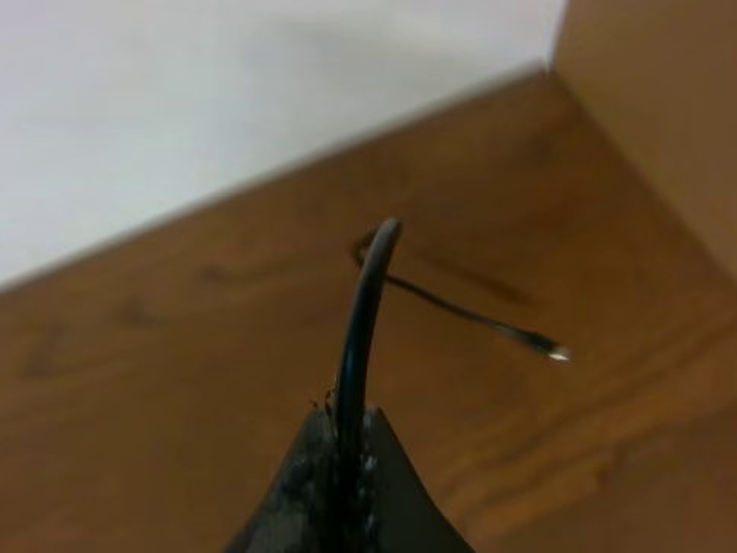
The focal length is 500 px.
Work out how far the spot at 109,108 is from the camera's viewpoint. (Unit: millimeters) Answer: 343 millimeters
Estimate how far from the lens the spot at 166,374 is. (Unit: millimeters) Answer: 406 millimeters
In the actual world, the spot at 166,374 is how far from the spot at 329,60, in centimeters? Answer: 28.9 centimeters
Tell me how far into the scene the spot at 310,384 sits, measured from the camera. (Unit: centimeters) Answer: 39.5 centimeters
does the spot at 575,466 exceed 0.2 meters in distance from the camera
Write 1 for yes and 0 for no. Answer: 1
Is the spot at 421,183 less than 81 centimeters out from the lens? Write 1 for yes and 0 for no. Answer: 1
